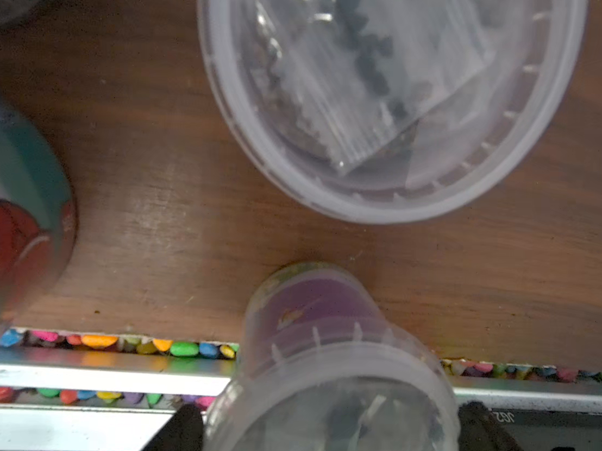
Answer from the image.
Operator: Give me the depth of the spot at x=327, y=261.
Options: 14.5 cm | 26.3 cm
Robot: 14.5 cm
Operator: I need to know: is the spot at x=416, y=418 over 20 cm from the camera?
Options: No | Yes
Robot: No
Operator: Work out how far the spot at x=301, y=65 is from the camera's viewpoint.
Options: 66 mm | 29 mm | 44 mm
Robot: 66 mm
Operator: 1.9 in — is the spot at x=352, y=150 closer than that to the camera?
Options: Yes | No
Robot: No
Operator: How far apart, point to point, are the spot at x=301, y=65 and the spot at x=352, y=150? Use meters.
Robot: 0.018 m
